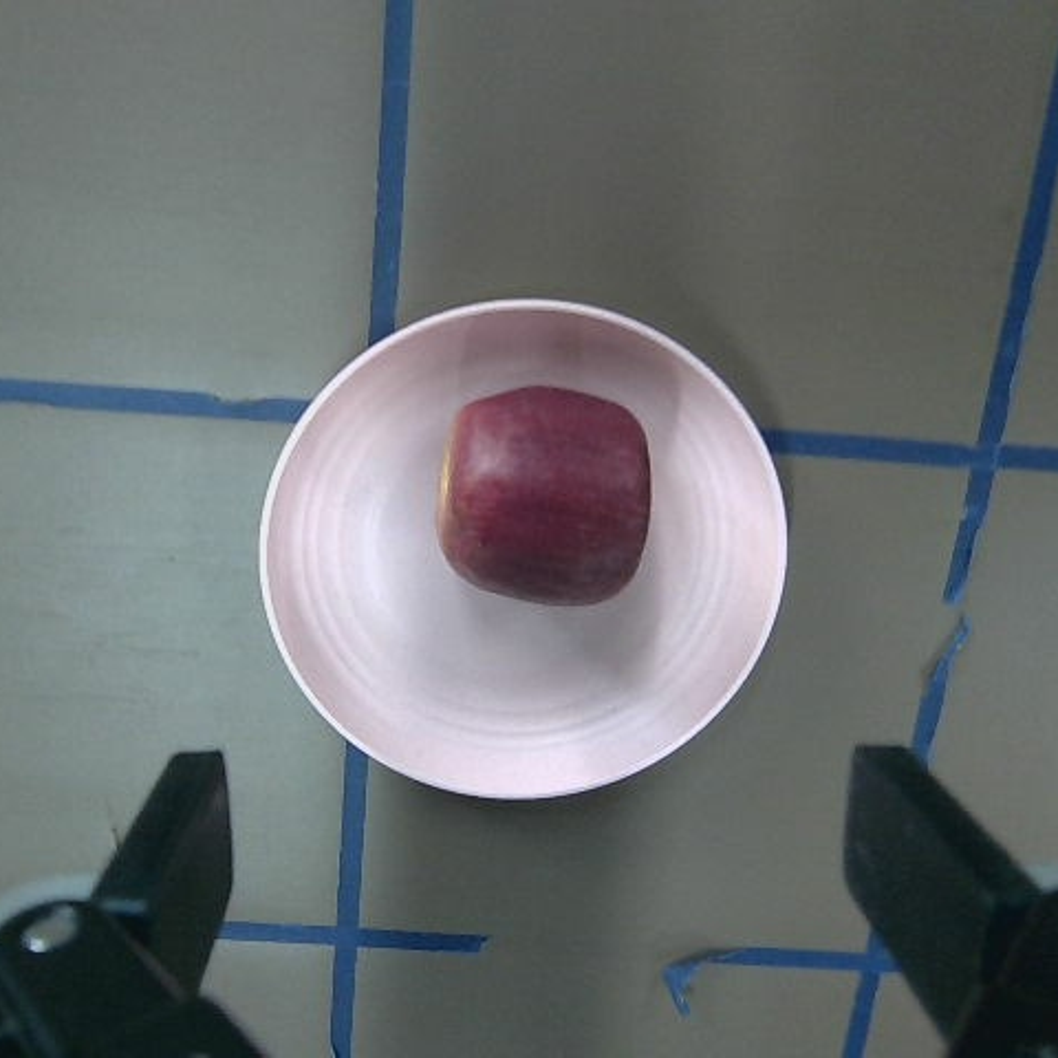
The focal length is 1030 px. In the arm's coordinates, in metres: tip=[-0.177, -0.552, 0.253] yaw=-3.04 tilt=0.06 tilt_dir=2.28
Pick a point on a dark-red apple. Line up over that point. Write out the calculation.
Dark-red apple: pixel (543, 490)
Going straight down, the gripper lands at: (491, 512)
Gap right in the image: about 0.016 m
Gap up in the image: about 0.007 m
Image right, in the arm's axes = (cos(yaw), sin(yaw)) = (cos(-3.04), sin(-3.04)) = (-0.995, -0.101)
Image up, in the arm's axes = (-sin(yaw), cos(yaw)) = (0.101, -0.995)
Move = gap right * image right + gap up * image up = 0.016 * (-0.995, -0.101) + 0.007 * (0.101, -0.995) = (-0.015, -0.009) m
Goal = tip + move = (-0.177, -0.552) + (-0.015, -0.009) = (-0.192, -0.561) m
Length of the move = sqrt((-0.015)^2 + (-0.009)^2) = 0.017 m
Lined up to begin with (within 0.02 m)? 0.017 < 0.02, so yes
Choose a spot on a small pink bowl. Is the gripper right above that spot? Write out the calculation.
Small pink bowl: pixel (483, 695)
Going straight down, the gripper lands at: (491, 512)
Gap right in the image: about -0.002 m
Gap up in the image: about -0.095 m
Image right, in the arm's axes = (cos(yaw), sin(yaw)) = (cos(-3.04), sin(-3.04)) = (-0.995, -0.101)
Image up, in the arm's axes = (-sin(yaw), cos(yaw)) = (0.101, -0.995)
Move = gap right * image right + gap up * image up = -0.002 * (-0.995, -0.101) + (-0.095) * (0.101, -0.995) = (-0.008, 0.095) m
Goal = tip + move = (-0.177, -0.552) + (-0.008, 0.095) = (-0.185, -0.457) m
Length of the move = sqrt((-0.008)^2 + 0.095^2) = 0.095 m
Lined up (within 0.02 m)? 0.095 >= 0.02, so no
